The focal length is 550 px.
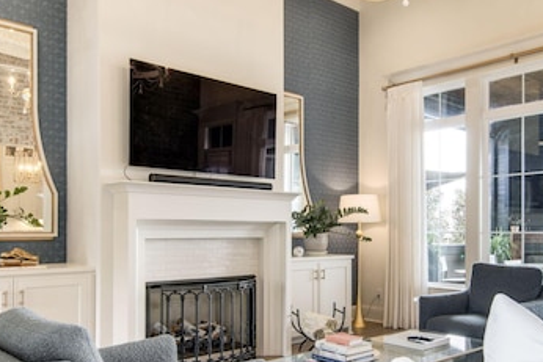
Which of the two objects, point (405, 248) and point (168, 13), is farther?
point (405, 248)

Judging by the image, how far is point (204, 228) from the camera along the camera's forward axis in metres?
4.26

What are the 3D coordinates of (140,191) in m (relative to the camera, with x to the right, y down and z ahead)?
(-0.85, 0.08, 3.75)

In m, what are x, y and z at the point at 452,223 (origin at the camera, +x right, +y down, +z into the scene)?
(1.84, 0.43, 5.40)

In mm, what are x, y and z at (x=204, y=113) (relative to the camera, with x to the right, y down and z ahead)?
(-484, -494, 4260)

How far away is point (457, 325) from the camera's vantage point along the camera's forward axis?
3.72 m

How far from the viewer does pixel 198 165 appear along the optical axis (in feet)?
13.8

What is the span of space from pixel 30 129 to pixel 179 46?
1.20 meters

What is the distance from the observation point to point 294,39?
18.8 feet

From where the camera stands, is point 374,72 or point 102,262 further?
point 374,72

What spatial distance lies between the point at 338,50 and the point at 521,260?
296 cm

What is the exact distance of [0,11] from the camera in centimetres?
409

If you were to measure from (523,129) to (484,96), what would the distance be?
0.53 meters

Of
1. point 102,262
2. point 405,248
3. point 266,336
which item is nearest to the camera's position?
point 102,262

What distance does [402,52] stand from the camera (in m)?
5.88

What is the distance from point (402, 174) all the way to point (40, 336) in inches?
178

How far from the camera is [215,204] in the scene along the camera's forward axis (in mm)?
4144

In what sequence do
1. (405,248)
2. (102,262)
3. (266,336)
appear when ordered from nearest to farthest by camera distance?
(102,262), (266,336), (405,248)

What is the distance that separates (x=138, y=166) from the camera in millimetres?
4002

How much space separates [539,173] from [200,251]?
3016 mm

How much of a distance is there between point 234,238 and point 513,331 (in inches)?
129

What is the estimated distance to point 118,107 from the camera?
3976 mm

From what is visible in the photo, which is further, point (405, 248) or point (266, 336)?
point (405, 248)
